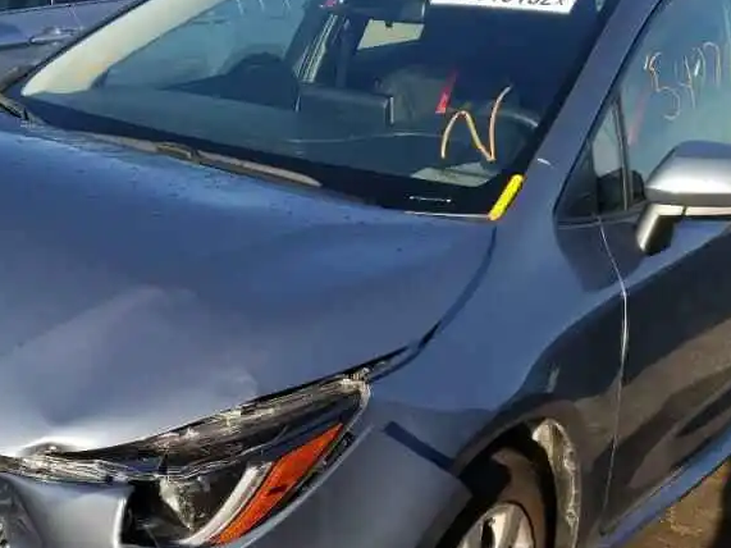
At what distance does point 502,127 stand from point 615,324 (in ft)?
1.69

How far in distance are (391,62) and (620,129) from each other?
1.99 feet

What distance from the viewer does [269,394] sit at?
2.21 m

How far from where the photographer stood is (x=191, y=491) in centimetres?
215

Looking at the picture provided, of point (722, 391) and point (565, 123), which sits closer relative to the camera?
point (565, 123)

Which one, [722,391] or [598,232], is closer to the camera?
[598,232]

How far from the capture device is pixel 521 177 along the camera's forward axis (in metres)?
2.96

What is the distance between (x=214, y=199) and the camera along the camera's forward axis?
8.91 ft

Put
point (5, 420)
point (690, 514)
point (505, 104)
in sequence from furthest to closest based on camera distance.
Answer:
point (690, 514) → point (505, 104) → point (5, 420)

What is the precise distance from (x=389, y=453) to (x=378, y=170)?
903mm

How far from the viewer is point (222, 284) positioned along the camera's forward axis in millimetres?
2368

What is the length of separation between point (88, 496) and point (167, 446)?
0.15 m

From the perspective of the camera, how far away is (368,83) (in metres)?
3.42

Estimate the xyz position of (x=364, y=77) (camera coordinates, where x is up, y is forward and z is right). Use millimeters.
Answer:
(489, 3458, -6)

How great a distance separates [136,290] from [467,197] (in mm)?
876

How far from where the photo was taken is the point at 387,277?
2.53m

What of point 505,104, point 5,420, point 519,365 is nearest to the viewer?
point 5,420

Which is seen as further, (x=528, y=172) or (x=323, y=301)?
(x=528, y=172)

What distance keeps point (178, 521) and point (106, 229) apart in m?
0.62

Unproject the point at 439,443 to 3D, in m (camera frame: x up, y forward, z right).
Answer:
(-0.31, 2.44, 0.13)

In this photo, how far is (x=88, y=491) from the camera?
2.10 m

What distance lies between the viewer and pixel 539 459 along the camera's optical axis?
285 cm

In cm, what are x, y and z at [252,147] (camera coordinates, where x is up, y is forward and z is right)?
(29, 320, -26)
